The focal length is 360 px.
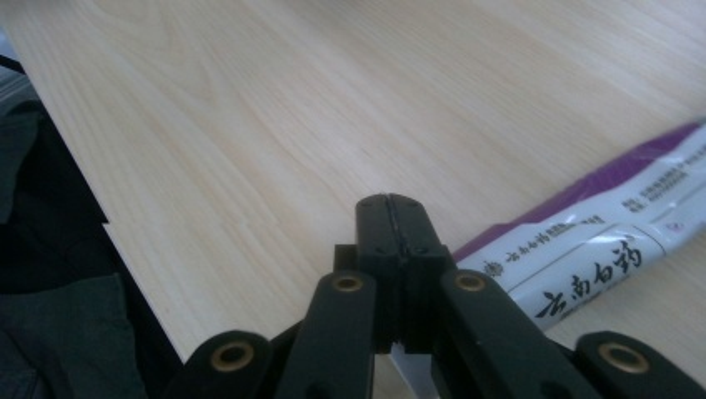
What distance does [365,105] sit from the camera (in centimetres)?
15.6

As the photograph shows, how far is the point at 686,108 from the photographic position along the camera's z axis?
0.462 feet

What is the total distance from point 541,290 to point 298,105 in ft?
0.390

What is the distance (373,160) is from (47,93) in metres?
0.168

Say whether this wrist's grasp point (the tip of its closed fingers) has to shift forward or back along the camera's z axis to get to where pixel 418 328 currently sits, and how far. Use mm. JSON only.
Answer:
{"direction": "back", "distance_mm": 35}

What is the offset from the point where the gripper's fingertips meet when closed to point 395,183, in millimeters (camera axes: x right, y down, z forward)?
(8, -13, 28)

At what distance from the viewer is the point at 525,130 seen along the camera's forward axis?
0.472ft

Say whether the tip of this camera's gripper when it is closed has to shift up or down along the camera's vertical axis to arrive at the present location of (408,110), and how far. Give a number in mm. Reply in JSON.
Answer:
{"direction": "up", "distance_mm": 44}

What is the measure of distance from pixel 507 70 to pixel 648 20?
6.9 cm

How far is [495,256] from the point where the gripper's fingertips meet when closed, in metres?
0.035

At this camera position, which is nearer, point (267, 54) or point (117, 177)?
point (117, 177)

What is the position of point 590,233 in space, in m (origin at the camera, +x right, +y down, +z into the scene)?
(0.063, 0.009, 0.095)

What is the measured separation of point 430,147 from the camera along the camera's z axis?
0.145 meters

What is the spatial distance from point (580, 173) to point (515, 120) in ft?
0.104

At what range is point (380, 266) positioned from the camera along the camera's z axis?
78mm

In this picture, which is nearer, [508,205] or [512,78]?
[508,205]

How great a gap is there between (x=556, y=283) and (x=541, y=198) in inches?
2.03

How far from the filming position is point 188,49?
0.595ft

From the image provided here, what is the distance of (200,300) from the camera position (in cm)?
12.8

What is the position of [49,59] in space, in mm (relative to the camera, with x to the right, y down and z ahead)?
(-159, -74, 189)

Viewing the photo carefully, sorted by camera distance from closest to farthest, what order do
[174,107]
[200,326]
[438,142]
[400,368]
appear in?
[400,368]
[200,326]
[438,142]
[174,107]

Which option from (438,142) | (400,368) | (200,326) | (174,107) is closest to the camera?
(400,368)

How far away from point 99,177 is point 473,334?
6.45 inches

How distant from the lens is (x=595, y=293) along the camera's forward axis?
0.351 feet

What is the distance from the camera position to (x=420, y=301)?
7.7 centimetres

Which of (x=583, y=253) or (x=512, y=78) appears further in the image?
(x=512, y=78)

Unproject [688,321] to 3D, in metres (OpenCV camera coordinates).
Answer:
(0.104, 0.038, 0.111)
